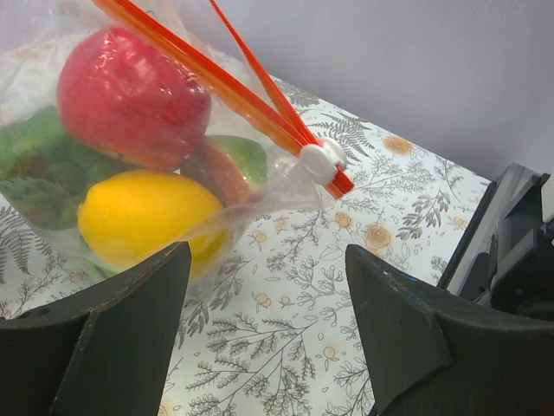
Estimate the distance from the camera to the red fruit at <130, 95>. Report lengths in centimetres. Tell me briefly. The red fruit at <130, 95> sits 17.6 centimetres from the camera.
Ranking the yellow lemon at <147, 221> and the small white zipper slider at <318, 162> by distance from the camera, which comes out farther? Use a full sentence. Between the small white zipper slider at <318, 162> and the yellow lemon at <147, 221>, the one that lies farther from the camera is the yellow lemon.
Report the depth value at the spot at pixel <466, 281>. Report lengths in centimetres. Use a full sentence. Looking through the camera, the spot at pixel <466, 281> is about 32.0 centimetres away.
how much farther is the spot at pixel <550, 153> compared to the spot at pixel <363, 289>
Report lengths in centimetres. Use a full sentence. Behind the spot at pixel <363, 289>, at a greater camera distance, sits the spot at pixel <550, 153>, by 30.5 centimetres.
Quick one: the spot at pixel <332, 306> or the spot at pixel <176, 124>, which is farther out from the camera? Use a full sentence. Comparing the spot at pixel <176, 124> with the spot at pixel <332, 306>, the object at greater depth is the spot at pixel <332, 306>.
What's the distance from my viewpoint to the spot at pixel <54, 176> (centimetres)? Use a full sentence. Seen from the camera, the spot at pixel <54, 176> lies at a depth of 20.1 centimetres.
